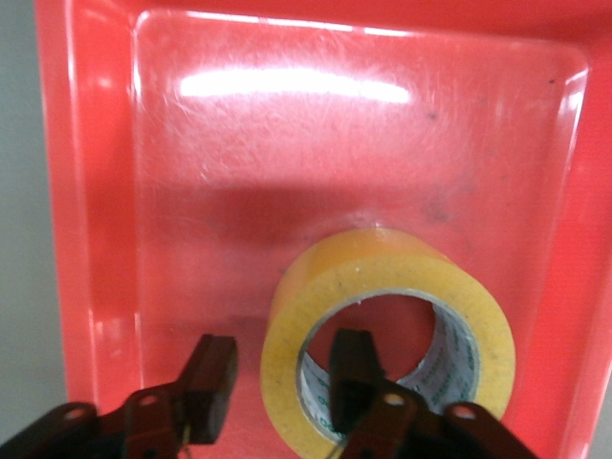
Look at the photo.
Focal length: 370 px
Let me know the depth of point (314, 347). No need to be exact.
20 cm

Let me know the depth of point (203, 77). No need to be exact.
17 cm

Let me know the depth of point (341, 291). No need to be exact.
14 cm

